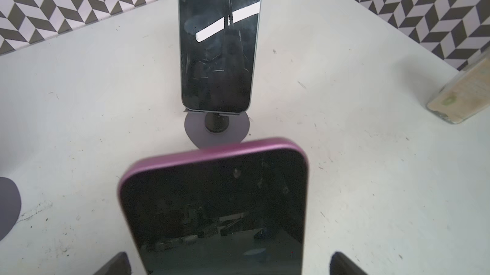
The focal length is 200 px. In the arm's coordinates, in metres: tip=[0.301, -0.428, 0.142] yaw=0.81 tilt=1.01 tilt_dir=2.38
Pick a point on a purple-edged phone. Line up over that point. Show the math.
Purple-edged phone: at (214, 218)
Where the gripper would land: (224, 266)
Gap right in the picture: about -0.004 m
Gap up in the picture: about 0.014 m
Picture right, in the arm's axes = (cos(yaw), sin(yaw)) = (cos(0.81), sin(0.81)) = (0.689, 0.724)
Picture up, in the arm's axes = (-sin(yaw), cos(yaw)) = (-0.724, 0.689)
Move = gap right * picture right + gap up * picture up = -0.004 * (0.689, 0.724) + 0.014 * (-0.724, 0.689) = (-0.013, 0.007) m
New position = tip + move = (0.301, -0.428) + (-0.013, 0.007) = (0.288, -0.421) m
Length of the move = sqrt((-0.013)^2 + 0.007^2) = 0.015 m
Lined up before the move (within 0.02 m)? 0.015 < 0.02, so yes
